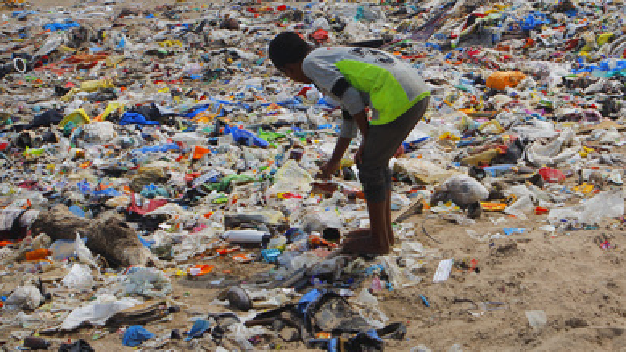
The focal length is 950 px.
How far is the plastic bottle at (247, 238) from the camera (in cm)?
505.7
